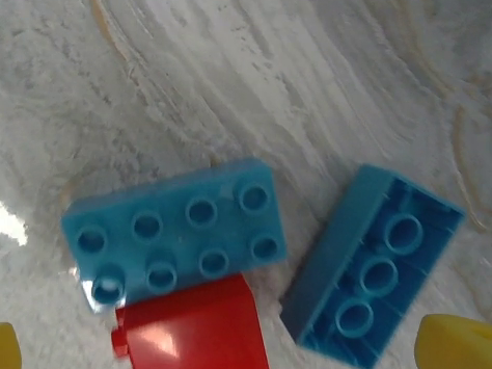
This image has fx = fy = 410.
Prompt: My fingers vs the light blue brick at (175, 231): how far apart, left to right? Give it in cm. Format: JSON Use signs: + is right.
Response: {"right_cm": -1.2}

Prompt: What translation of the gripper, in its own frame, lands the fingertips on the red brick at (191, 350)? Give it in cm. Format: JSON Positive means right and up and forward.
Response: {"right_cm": -0.7, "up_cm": -2.1, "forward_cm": 1.6}

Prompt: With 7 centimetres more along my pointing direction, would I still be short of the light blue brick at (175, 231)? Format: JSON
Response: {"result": false}

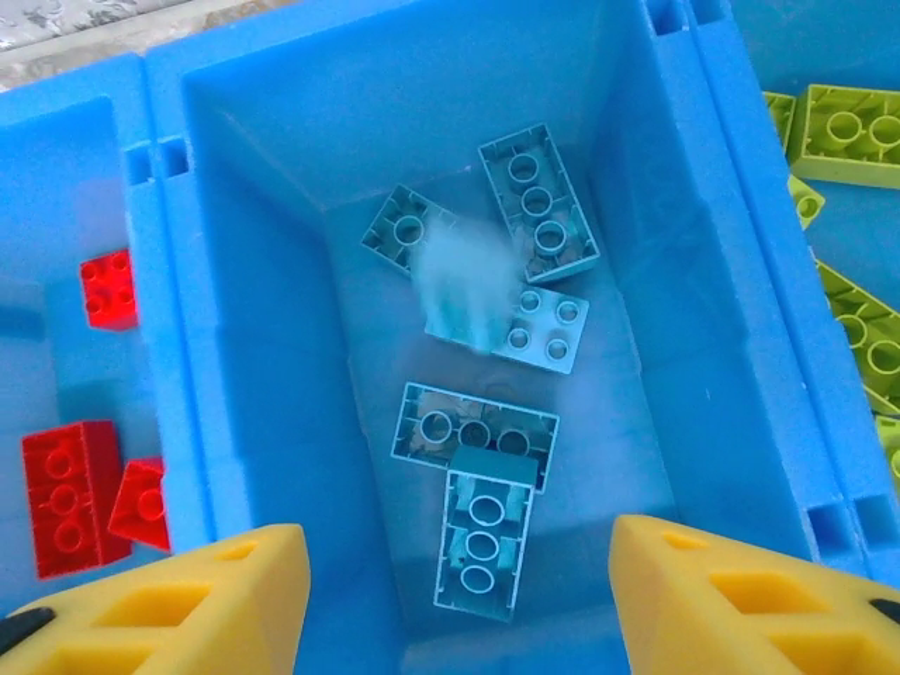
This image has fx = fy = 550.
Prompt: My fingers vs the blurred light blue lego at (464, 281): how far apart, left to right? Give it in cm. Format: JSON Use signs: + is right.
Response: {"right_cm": 0.5}

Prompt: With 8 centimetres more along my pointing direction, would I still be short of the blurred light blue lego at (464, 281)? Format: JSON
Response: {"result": true}

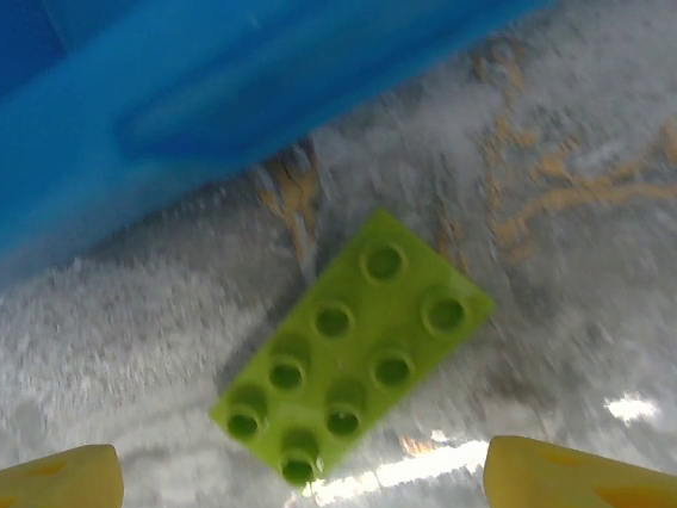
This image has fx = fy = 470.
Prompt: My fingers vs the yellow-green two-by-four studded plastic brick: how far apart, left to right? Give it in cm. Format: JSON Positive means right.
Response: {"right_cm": 1.1}

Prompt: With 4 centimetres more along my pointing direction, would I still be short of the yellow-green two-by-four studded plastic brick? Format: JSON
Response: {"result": false}

